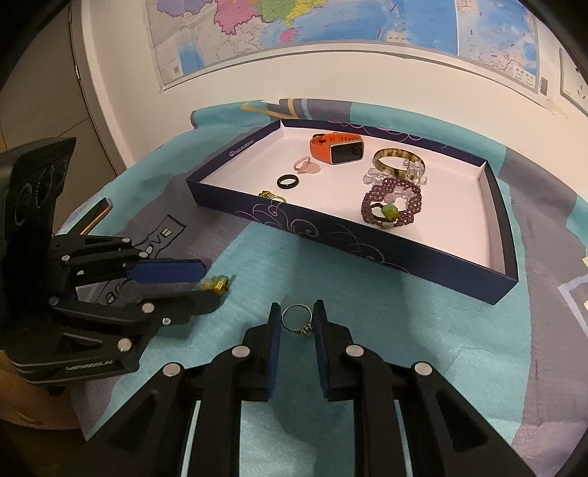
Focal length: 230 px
Find the distance between the spot at pixel 196,208 and the navy tray at 330,235.
Roughly 0.153 meters in a straight line.
I'd like the distance from the camera to the yellow-green pendant at 217,284.
Close to 0.142 meters.
So how far is the wall at 330,76 from the yellow-green pendant at 217,284?
Around 0.364 meters.
How much distance separates the camera from the navy tray at 330,235?
0.154 meters, roughly.
how far is the spot at pixel 163,175 from the spot at pixel 429,266 in real life
It comes to 0.365 meters.
Find the distance between the wall at 330,76 and the camera.
I'd say 0.286 meters.
